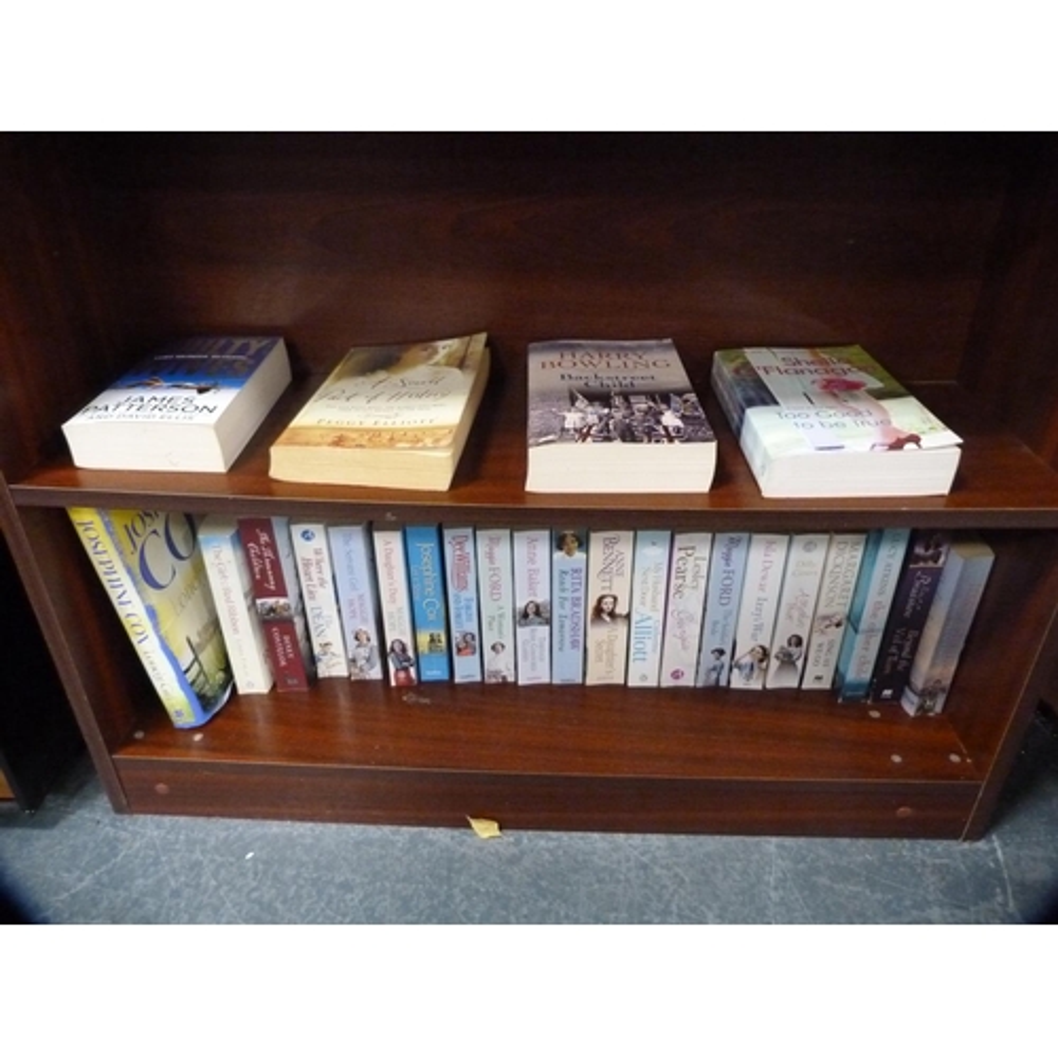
> Which has the lower depth value, the row of paperback book near column 534, row 604 or the large paperback book near column 832, row 424?
The large paperback book is nearer.
> How much is the width of the large paperback book near column 832, row 424?
11.9 centimetres wide.
> Figure out the length of the row of paperback book near column 534, row 604.
I make the row of paperback book near column 534, row 604 about 74.2 centimetres.
> Need the bottom wooden shelf's length.
Probably 75.1 centimetres.
